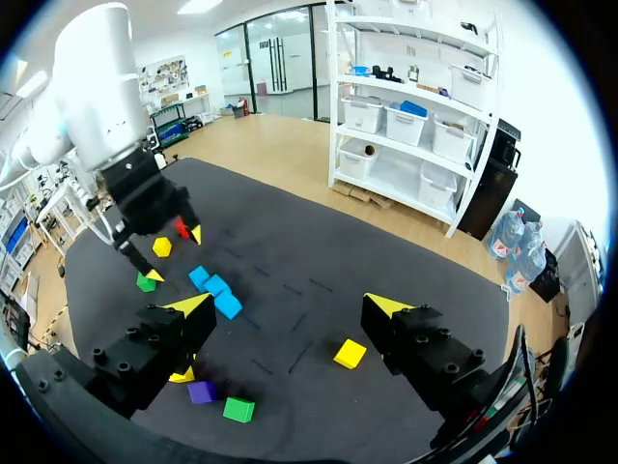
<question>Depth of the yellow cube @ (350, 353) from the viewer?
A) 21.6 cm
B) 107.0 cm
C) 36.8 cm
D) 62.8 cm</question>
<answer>A</answer>
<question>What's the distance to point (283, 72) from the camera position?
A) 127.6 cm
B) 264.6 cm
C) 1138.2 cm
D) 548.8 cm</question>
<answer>B</answer>
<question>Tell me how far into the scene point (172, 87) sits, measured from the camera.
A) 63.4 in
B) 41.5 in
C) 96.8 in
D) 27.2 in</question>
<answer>C</answer>
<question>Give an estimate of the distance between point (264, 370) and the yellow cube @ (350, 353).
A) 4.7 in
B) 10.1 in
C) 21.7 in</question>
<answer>A</answer>
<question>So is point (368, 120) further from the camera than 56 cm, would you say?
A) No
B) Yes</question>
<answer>B</answer>
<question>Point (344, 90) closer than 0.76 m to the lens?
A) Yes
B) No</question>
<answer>B</answer>
